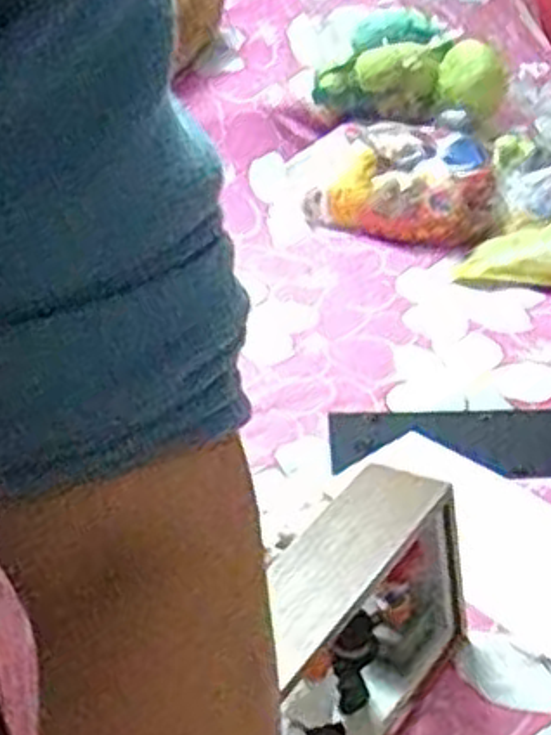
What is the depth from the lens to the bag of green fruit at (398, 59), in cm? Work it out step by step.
Edge pixels: (314, 73), (508, 84)
Actual size across the line of sight ≈ 33.0 cm
Size in the image = √((508 - 314)² + (84 - 73)²) = 194 px
Focal length ≈ 1070 px
Distance from the camera = focal length × actual size / size in the image = 1070 × 33.0 / 194 = 182.0 cm
